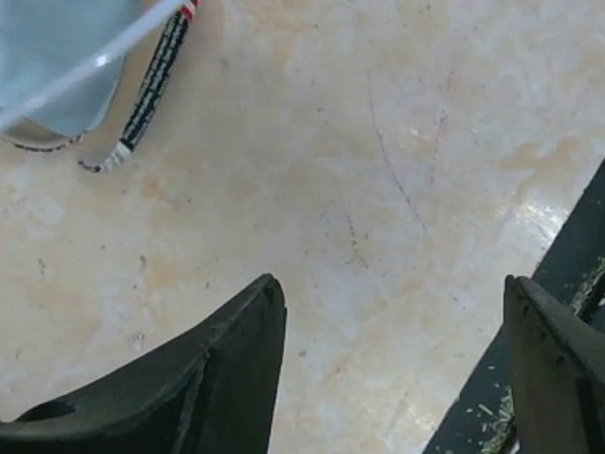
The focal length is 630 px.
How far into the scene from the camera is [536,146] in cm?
36.0

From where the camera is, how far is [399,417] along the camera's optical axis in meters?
0.349

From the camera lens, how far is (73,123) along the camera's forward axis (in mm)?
353

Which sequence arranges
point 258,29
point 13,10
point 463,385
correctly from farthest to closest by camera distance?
point 258,29 → point 463,385 → point 13,10

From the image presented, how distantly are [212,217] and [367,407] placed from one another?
0.137m

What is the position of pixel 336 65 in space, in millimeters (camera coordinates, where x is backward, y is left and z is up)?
(-370, -20, 95)

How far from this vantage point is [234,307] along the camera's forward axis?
0.126 metres

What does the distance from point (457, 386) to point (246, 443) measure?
0.845 feet

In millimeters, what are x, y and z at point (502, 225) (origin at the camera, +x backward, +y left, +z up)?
(-357, -117, 1)

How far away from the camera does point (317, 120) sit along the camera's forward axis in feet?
1.205

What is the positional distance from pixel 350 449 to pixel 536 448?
0.823 ft

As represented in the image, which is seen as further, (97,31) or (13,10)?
(97,31)

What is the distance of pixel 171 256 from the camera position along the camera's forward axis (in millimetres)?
363

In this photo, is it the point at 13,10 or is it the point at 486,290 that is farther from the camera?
the point at 486,290

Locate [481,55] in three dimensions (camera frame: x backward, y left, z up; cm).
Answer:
(-36.7, -10.8, 10.3)

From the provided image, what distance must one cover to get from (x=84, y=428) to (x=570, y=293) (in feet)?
1.126

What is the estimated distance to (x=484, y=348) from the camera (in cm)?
35.0

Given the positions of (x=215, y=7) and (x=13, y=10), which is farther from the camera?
(x=215, y=7)

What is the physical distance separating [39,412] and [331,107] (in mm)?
305

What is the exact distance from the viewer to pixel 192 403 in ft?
0.287

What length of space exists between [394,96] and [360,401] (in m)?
0.176

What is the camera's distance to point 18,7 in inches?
12.89

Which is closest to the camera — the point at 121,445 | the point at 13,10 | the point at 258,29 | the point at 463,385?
the point at 121,445
